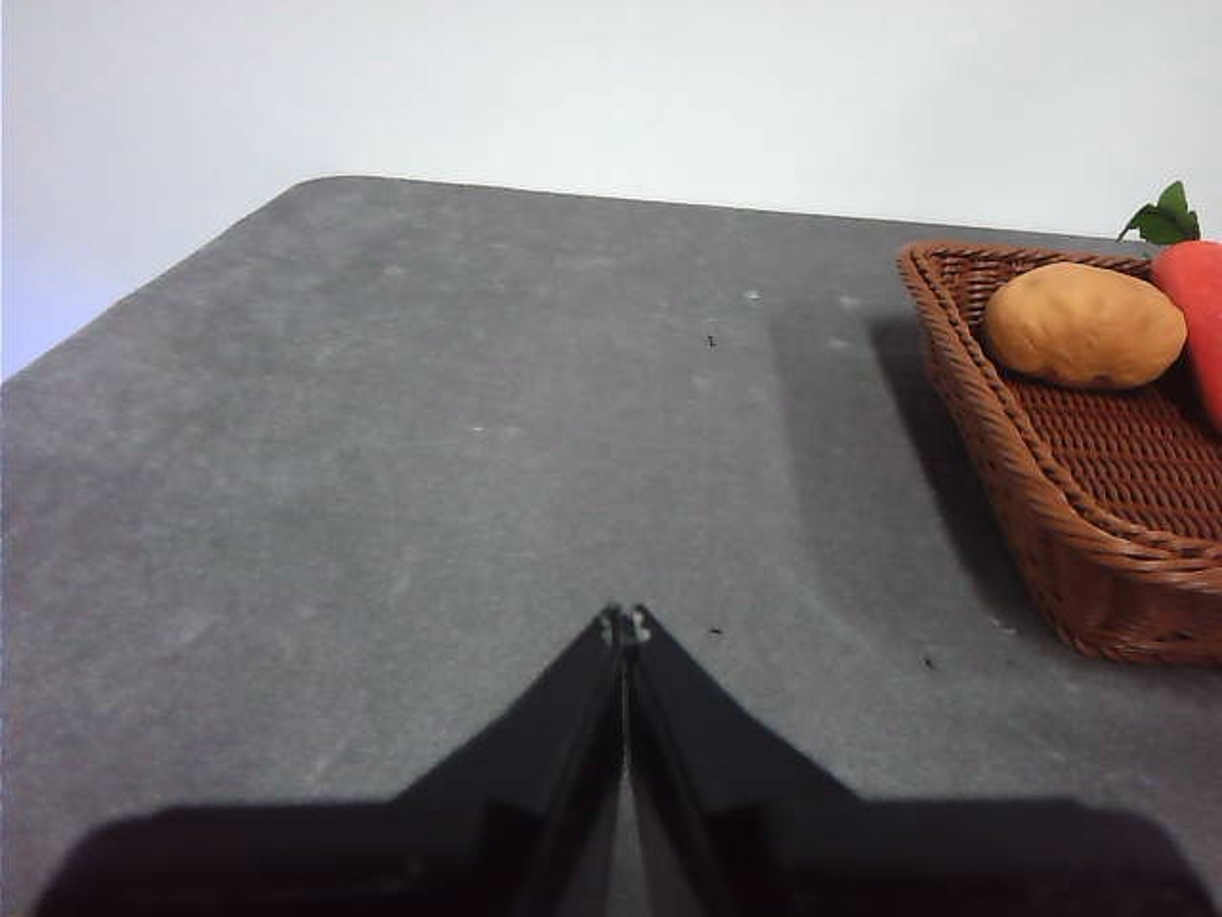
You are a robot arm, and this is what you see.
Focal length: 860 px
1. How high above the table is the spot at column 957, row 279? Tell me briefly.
It's 45 mm up.
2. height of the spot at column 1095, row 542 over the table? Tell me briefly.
Its height is 61 mm.
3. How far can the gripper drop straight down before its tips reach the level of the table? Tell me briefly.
The drop is 115 mm.
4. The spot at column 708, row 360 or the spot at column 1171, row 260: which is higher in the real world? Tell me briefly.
The spot at column 1171, row 260 is higher.
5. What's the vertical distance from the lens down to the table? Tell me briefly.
It's 209 mm up.
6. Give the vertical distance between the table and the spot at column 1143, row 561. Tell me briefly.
Its height is 60 mm.
